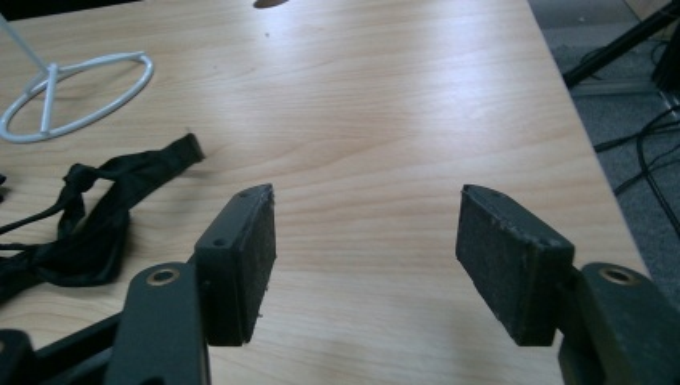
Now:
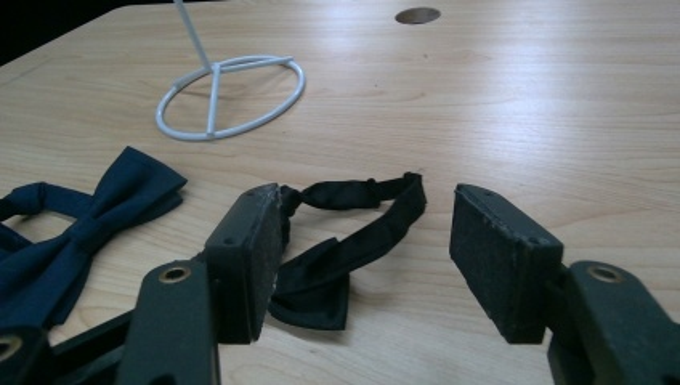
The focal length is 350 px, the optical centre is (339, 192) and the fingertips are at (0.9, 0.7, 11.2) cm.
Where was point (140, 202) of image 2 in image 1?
out of view
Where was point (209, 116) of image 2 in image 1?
[43, 116]
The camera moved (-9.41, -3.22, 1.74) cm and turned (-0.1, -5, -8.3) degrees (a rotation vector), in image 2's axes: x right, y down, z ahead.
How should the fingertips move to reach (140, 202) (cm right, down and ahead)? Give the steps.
Same point in image 1: out of view, so can't triangulate
Depth by eye ≈ 21.2 cm
Right of the camera ≈ -12.2 cm
Down from the camera ≈ 0.7 cm
Offset = (right, down, depth) - fingertips = (-12.2, 0.7, 21.2) - (0.9, 0.7, 11.2) = (-13.1, 0.0, 10.0) cm
If I closed now, would that point be between the fingertips? no
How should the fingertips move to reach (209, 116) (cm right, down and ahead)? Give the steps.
Same point in image 1: (43, 116)
Lens distortion: small
Without the rotation = (43, 116) rotated by (0.1, 5, 8.3) degrees = (105, 83)
Shift in x = 105 - 209 = -104 px
Pixels from centre = 105 - 339 = -234 px
Depth = (focal length * move right - pixels from centre * move ahead) / shift = (350 * (-9.41) - (-234) * 1.74) / (-104) = (-3293.5 - (-407.16)) / (-104) = -2886.34 / (-104) = 27.8 cm
Right of the camera = (x - centre x) * depth / focal length = (209 - 339) * 27.8 / 350 = -10.3 cm
Down from the camera = (y - centre y) * depth / focal length = (116 - 192) * 27.8 / 350 = -6.0 cm
Offset = (right, down, depth) - fingertips = (-10.3, -6.0, 27.8) - (0.9, 0.7, 11.2) = (-11.2, -6.7, 16.6) cm
If I closed now, would that point be between the fingertips? no
